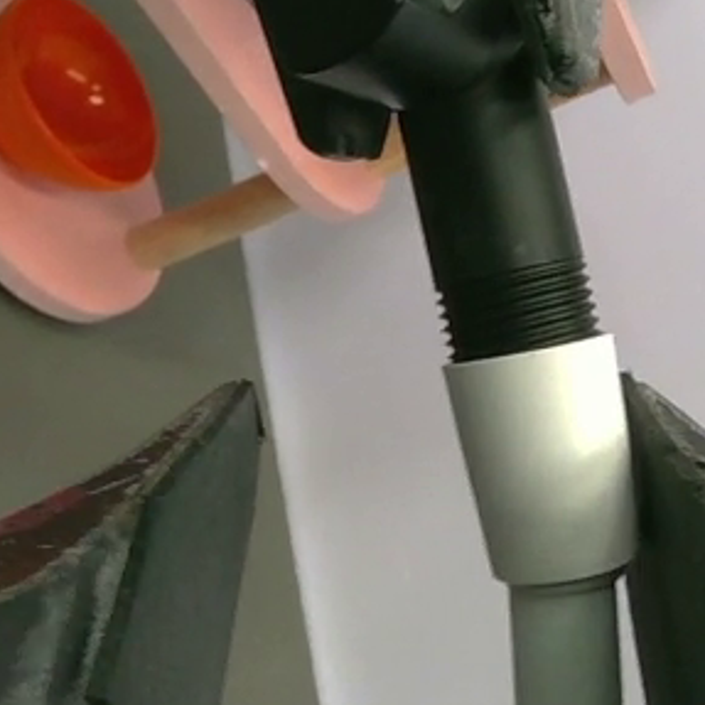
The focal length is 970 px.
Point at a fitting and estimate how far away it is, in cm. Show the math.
Pixel: (539, 467)
Edges: (528, 352), (572, 581)
Size in the image = √((572 − 528)² + (581 − 352)²) = 233 px
True size ≈ 2.7 cm
Depth = focal length × true size ÷ size in the image = 970 × 2.7 ÷ 233 = 11.2 cm
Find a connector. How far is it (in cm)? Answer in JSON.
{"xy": [411, 1], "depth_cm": 9.7}
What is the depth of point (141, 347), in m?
0.622
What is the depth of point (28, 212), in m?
0.522
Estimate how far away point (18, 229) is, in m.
0.511
